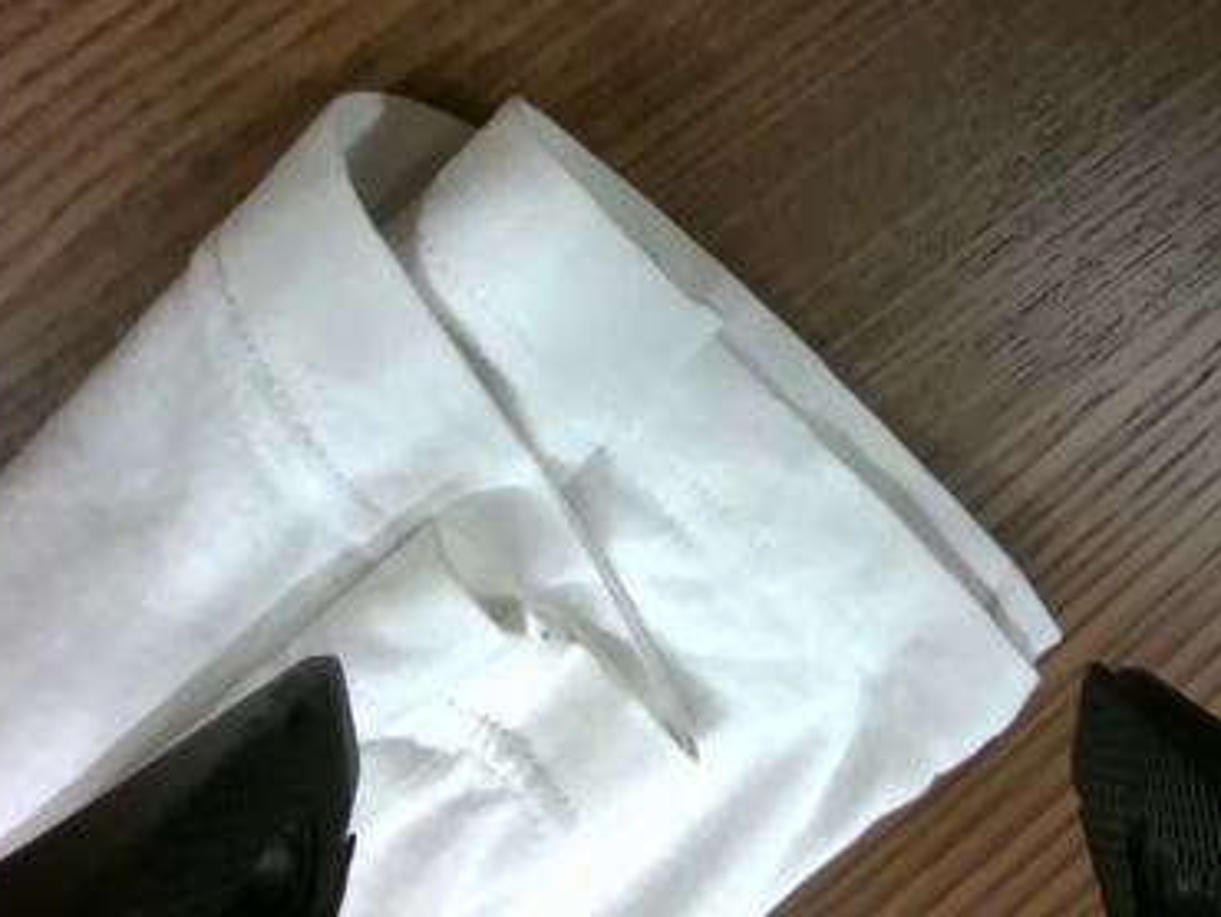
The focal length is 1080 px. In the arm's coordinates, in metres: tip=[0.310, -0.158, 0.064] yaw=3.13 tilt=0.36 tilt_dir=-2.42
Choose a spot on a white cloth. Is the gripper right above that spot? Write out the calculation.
White cloth: at (460, 453)
Going straight down, the gripper lands at: (613, 461)
Error right in the picture ~ -0.023 m
Error up in the picture ~ 0.005 m
Picture right, in the arm's axes = (cos(yaw), sin(yaw)) = (cos(3.13), sin(3.13)) = (-1.000, 0.012)
Picture up, in the arm's axes = (-sin(yaw), cos(yaw)) = (-0.012, -1.000)
Move = error right * picture right + error up * picture up = -0.023 * (-1.000, 0.012) + 0.005 * (-0.012, -1.000) = (0.023, -0.005) m
Goal = tip + move = (0.310, -0.158) + (0.023, -0.005) = (0.333, -0.163) m
Distance to move = sqrt(0.023**2 + (-0.005)**2) = 0.024 m
Lined up (within 0.02 m)? 0.024 >= 0.02, so no
